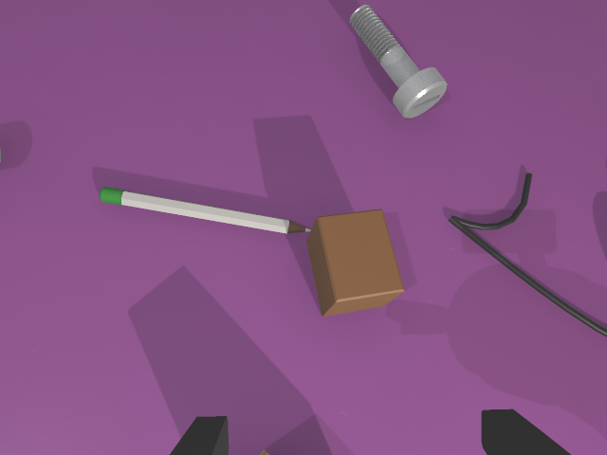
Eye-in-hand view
Question: Need depth of the pencil at column 198, row 210 from the camera. Answer in centimeters.
Answer: 29.4 centimetres.

Question: How far off is the point at column 121, row 252 from whoever took this picture in centimeters?
Answer: 28.6 centimetres.

Question: Measure the straight-line distance from the point at column 165, row 153 to the bolt at column 398, row 65. Answer in centimeters.
Answer: 17.8 centimetres.

Question: Is distance camera to the point at column 359, row 365 smaller than 20 centimetres?
Answer: Nope.

Question: What is the depth value of the point at column 165, row 153 in centimeters?
Answer: 31.6 centimetres.

